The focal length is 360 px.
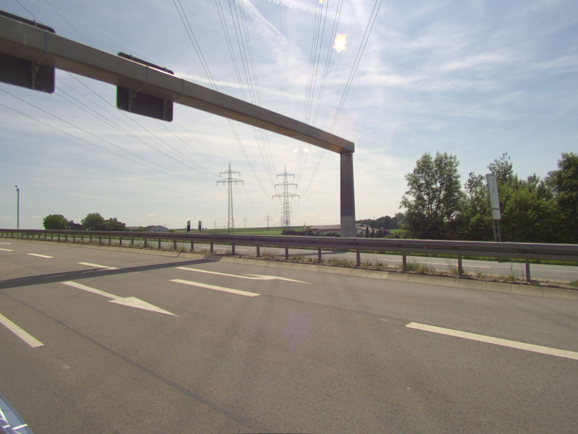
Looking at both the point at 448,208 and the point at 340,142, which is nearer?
the point at 340,142

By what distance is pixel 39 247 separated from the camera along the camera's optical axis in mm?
22737

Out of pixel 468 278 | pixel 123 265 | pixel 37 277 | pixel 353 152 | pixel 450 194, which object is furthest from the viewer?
pixel 450 194

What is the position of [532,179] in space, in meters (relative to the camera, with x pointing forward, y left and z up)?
(37.52, -24.72, 3.68)

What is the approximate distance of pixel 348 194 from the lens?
2259 cm

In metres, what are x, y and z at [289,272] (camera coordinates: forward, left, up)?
(9.76, 0.00, -1.46)

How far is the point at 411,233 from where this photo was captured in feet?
129

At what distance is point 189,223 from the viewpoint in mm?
15060

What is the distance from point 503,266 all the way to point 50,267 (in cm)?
1575

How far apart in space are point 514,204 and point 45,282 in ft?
111

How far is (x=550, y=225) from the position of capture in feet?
100

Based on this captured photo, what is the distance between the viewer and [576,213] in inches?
1219

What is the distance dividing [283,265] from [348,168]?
1305 centimetres

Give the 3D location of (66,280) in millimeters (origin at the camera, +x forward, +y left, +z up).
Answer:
(9035, 5701, -1577)

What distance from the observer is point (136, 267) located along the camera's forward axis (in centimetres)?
1145

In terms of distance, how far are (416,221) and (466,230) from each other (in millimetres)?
5215

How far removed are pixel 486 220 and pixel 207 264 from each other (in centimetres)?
2897

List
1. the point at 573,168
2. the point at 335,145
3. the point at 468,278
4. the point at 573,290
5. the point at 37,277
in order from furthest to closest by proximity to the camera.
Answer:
the point at 573,168
the point at 335,145
the point at 37,277
the point at 468,278
the point at 573,290

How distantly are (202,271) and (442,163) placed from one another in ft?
110

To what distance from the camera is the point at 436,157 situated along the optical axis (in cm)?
3797

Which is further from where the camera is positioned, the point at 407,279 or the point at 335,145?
the point at 335,145

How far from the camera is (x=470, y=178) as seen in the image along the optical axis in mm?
41981

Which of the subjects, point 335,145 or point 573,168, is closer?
point 335,145
